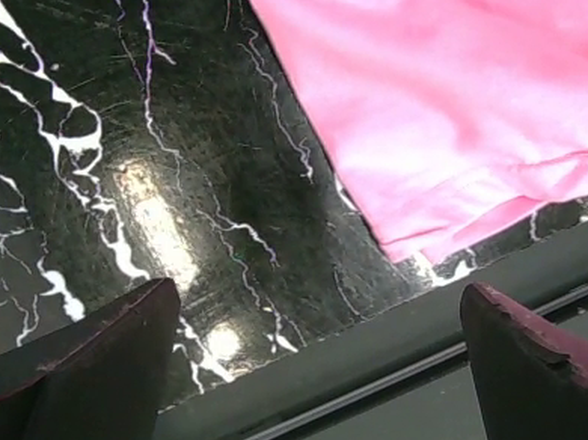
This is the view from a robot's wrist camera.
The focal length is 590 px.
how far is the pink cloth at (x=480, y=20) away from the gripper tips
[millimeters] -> My estimate: 159 millimeters.
